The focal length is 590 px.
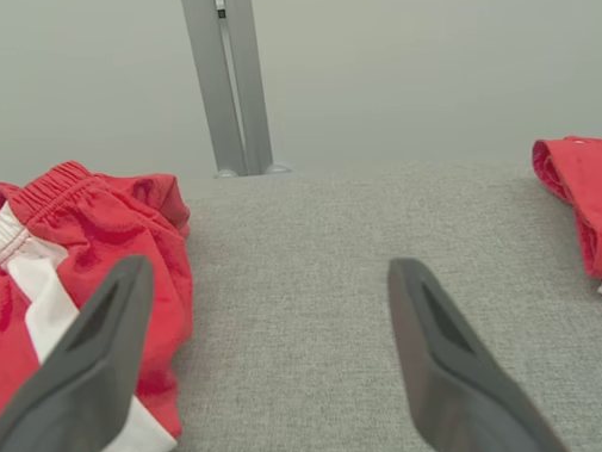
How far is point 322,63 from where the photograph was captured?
2.262ft

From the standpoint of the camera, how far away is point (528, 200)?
1.208 ft

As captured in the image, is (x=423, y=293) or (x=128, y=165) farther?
(x=128, y=165)

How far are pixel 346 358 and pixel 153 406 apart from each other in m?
0.087

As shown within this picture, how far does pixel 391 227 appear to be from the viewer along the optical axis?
0.355 meters

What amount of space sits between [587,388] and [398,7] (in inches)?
20.20

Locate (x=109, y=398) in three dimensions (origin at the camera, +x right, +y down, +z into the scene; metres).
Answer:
(-0.027, 0.025, 0.083)

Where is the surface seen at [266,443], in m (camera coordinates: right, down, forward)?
(-0.013, 0.084, 0.228)

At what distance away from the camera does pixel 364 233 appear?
0.350 m

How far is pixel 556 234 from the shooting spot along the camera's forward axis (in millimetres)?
333

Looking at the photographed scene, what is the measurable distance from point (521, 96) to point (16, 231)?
60.6 centimetres

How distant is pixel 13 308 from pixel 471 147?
60.9 centimetres

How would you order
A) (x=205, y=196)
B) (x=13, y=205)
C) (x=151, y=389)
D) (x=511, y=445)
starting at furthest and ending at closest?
(x=205, y=196)
(x=13, y=205)
(x=151, y=389)
(x=511, y=445)

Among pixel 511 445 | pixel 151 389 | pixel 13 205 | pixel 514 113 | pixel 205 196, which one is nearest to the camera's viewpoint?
pixel 511 445

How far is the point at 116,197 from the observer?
0.283 meters

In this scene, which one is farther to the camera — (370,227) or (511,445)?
(370,227)

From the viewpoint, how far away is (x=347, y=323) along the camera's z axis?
0.280 metres

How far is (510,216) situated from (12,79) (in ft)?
2.053

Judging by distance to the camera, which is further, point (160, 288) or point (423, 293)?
point (160, 288)

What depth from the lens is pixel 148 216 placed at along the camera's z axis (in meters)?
0.284

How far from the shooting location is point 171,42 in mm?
684

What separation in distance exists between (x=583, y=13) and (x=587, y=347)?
51.3 cm

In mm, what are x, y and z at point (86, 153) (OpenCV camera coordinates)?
(-283, -95, 757)
